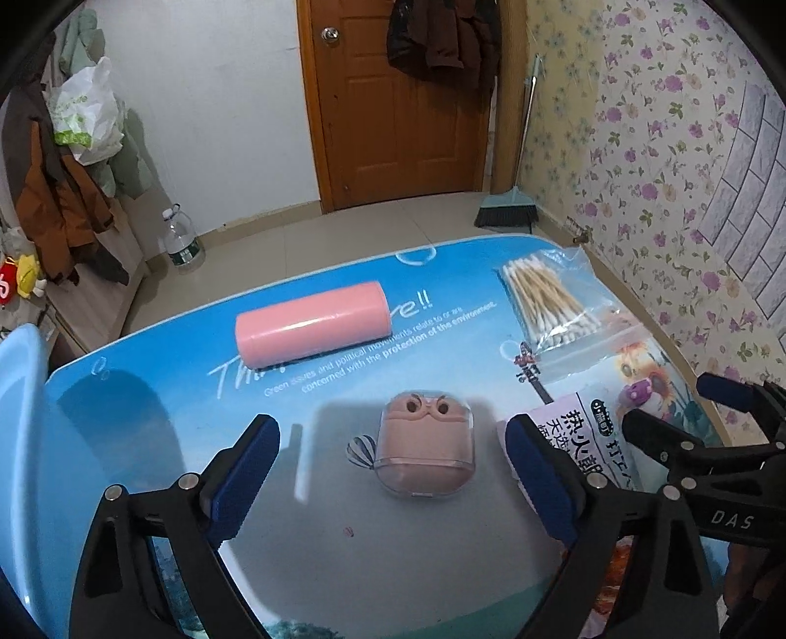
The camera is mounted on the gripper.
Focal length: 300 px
| grip width for the pink cylindrical roll (millimetres) | 33 |
| camera-to-pink cylindrical roll distance (millimetres) | 158 |
| depth reading for the table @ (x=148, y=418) (millimetres) | 143 |
